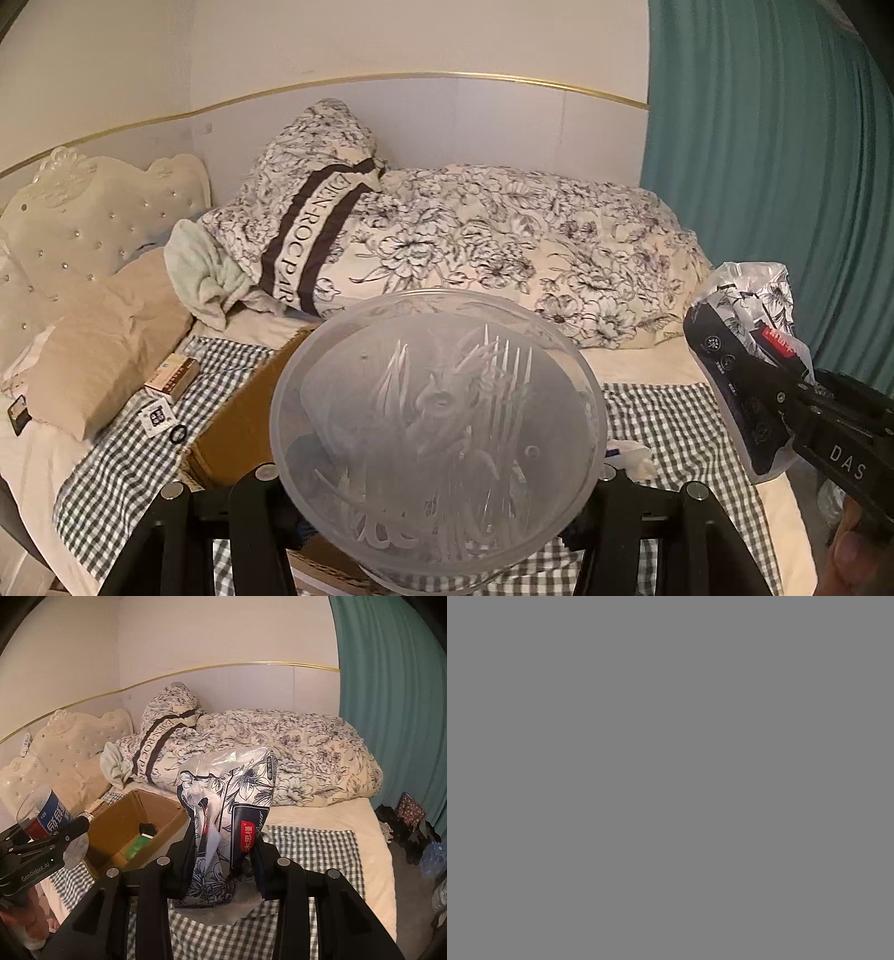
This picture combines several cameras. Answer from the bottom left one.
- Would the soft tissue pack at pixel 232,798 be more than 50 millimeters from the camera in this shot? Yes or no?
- Yes.
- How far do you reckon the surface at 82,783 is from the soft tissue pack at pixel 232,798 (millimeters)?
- roughly 928 millimeters
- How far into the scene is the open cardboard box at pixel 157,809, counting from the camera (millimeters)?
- Somewhere near 487 millimeters.
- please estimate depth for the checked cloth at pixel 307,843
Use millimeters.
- The checked cloth at pixel 307,843 sits about 425 millimeters away.
